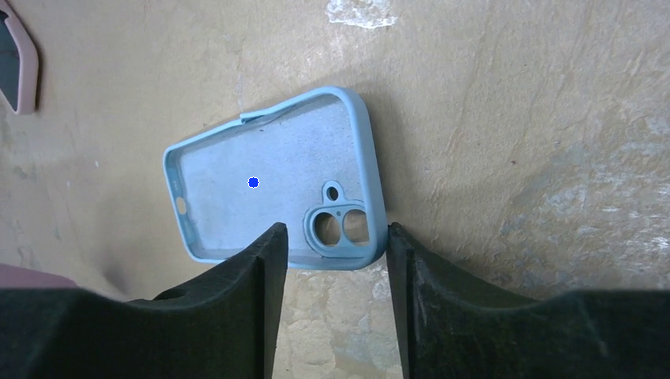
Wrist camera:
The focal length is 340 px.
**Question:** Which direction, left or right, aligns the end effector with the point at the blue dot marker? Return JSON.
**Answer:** {"estimate": "left"}

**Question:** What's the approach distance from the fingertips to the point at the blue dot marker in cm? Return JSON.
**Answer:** {"estimate_cm": 4.2}

